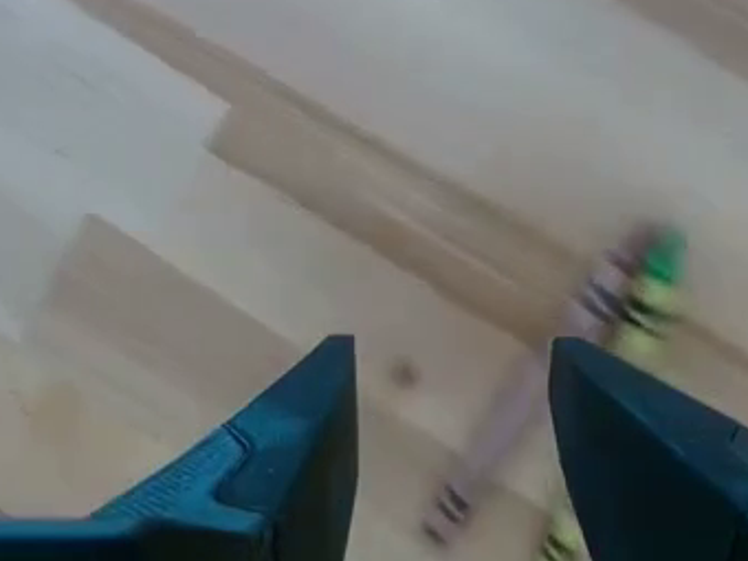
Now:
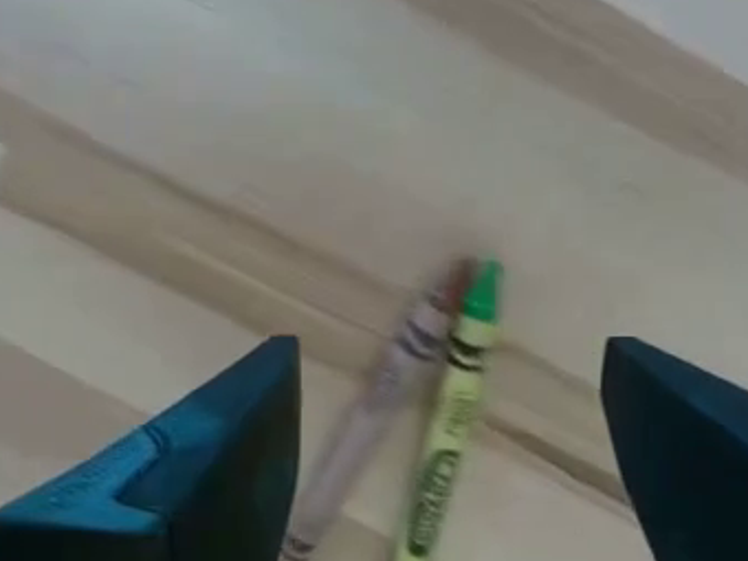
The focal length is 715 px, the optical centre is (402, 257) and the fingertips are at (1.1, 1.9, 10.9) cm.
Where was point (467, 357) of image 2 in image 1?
[646, 319]
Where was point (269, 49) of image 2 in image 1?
[485, 31]
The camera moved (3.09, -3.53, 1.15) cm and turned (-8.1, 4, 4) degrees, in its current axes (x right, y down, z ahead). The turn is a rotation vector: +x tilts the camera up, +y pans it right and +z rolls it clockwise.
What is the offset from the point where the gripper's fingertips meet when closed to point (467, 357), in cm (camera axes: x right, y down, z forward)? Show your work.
Same point in image 1: (646, 319)
Lens distortion: small
Without the rotation = (646, 319) rotated by (8.1, -4, -4) degrees = (591, 202)
Parallax in y = 202 - 357 = -155 px
Pixels from centre = 202 - 257 = -55 px
Depth = (focal length × move down - pixels from centre × move ahead) / parallax = (715 × (-3.53) - (-55) × 1.15) / (-155) = (-2523.95 - (-63.25)) / (-155) = -2460.7 / (-155) = 15.9 cm
Right of the camera = (x - centre x) × depth / focal length = (467 - 402) × 15.9 / 715 = 1.4 cm
Down from the camera = (y - centre y) × depth / focal length = (357 - 257) × 15.9 / 715 = 2.2 cm
From the fingertips = (right, down, depth) - fingertips = (1.4, 2.2, 15.9) - (1.1, 1.9, 10.9) = (0.3, 0.3, 5.0) cm
Would the fingertips close on that exact spot? no
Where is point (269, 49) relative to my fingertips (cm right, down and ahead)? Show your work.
Same point in image 1: (485, 31)
Lens distortion: small
Without the rotation = (485, 31) rotated by (8.1, -4, -4) degrees = (418, -89)
Parallax in x = 418 - 269 = 149 px
Pixels from centre = 418 - 402 = 16 px
Depth = (focal length × move right - pixels from centre × move ahead) / parallax = (715 × 3.09 - 16 × 1.15) / 149 = (2209.35 - 18.4) / 149 = 2190.95 / 149 = 14.7 cm
Right of the camera = (x - centre x) × depth / focal length = (269 - 402) × 14.7 / 715 = -2.7 cm
Down from the camera = (y - centre y) × depth / focal length = (49 - 257) × 14.7 / 715 = -4.3 cm
From the fingertips = (right, down, depth) - fingertips = (-2.7, -4.3, 14.7) - (1.1, 1.9, 10.9) = (-3.8, -6.2, 3.8) cm
Would the fingertips close on that exact spot? no
